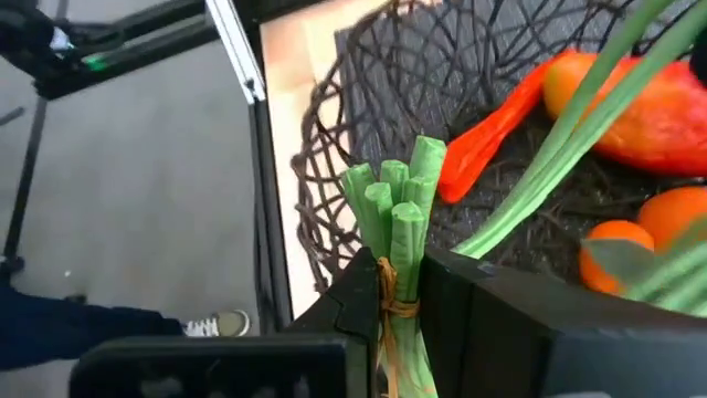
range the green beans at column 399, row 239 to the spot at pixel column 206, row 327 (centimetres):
115.7
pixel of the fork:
Not in this picture
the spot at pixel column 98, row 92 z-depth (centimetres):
175.6
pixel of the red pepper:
column 485, row 132
